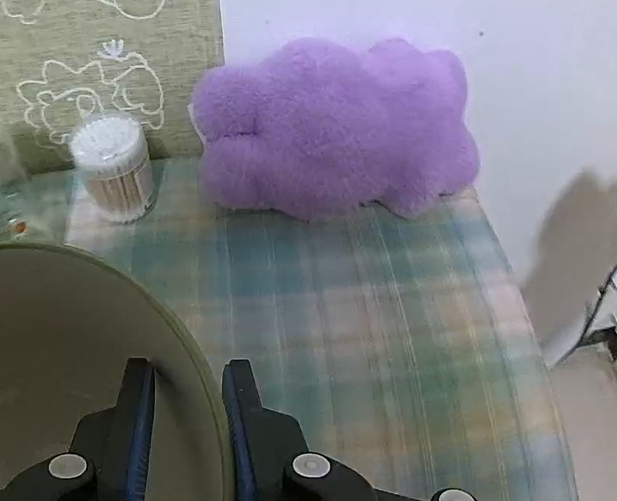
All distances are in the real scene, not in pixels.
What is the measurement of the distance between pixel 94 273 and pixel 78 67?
0.961 ft

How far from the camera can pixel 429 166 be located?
1.166ft

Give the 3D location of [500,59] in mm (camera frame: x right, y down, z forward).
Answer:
(191, -174, 401)

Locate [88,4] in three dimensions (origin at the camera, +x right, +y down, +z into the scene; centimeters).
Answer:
(-15.2, -18.5, 29.1)

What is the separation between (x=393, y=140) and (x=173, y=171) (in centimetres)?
19.2

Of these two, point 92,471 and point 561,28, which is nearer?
point 92,471

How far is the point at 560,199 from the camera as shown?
0.59 metres

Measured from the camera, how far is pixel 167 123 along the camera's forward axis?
39.5cm

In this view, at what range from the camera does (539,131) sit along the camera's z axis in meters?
0.48

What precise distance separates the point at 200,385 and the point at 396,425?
219mm

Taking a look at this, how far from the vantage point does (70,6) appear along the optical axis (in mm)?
288

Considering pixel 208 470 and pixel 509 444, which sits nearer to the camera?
pixel 208 470

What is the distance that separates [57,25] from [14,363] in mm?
289

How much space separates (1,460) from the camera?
0.397 ft

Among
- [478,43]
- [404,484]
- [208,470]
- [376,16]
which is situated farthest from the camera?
[478,43]

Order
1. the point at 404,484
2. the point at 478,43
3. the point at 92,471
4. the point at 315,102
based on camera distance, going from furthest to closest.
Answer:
the point at 478,43
the point at 315,102
the point at 404,484
the point at 92,471

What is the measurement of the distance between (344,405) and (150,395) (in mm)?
211

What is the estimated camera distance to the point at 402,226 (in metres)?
0.38

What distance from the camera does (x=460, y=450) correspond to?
28.0cm

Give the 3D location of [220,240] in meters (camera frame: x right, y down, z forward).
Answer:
(-0.067, -0.008, 0.361)

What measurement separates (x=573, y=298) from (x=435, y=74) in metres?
0.62

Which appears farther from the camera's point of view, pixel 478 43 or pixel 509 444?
pixel 478 43

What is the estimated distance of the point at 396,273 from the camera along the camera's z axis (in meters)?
0.36
